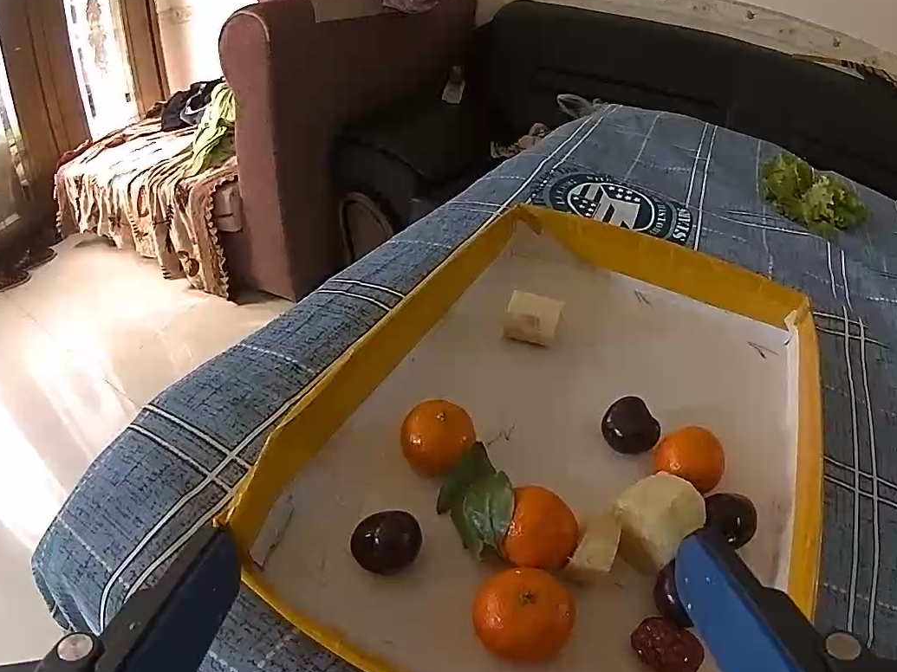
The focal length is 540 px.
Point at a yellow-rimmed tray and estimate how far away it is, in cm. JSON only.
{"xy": [714, 344], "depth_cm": 32.8}
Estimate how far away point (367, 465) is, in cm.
25.0
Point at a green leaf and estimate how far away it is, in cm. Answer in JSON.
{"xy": [473, 465], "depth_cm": 23.1}
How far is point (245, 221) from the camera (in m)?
1.422
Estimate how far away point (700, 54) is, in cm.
123.4
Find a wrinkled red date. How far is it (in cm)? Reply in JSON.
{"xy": [666, 649], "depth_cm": 17.2}
